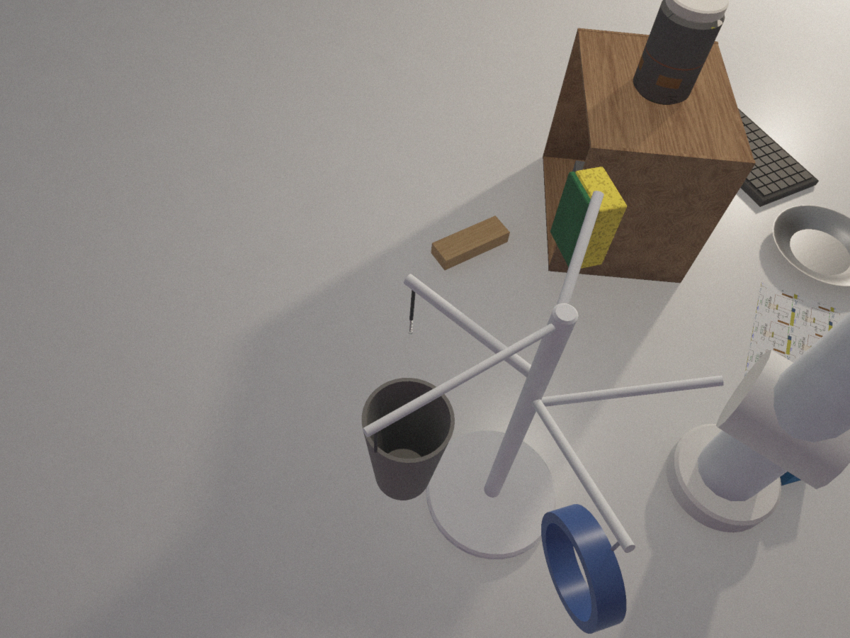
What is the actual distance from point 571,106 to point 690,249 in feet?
0.982

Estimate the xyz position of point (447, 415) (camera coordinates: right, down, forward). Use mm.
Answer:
(17, 72, 499)

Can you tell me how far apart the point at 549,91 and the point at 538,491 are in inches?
31.06

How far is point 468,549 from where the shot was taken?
759 mm

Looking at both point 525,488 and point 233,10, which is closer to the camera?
point 525,488

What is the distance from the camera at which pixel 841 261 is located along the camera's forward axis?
1.056 meters

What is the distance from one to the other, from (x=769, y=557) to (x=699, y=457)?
13.7cm

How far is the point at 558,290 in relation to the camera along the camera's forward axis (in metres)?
0.993

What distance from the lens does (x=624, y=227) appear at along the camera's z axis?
924 mm

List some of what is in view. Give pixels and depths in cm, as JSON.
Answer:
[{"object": "cup", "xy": [407, 437], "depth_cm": 56.8}, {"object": "block", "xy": [469, 242], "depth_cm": 100.4}]

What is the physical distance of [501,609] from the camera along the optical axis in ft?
2.421

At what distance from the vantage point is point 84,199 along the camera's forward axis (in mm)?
1034

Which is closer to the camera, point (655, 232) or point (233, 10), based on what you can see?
point (655, 232)

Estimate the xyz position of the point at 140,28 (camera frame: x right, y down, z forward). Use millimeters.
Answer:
(-547, -558, 1287)

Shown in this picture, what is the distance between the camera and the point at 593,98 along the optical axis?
2.849 feet

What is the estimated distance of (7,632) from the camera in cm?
69.4

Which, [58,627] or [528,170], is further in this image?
[528,170]

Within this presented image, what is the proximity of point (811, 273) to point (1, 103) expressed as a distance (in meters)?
1.355
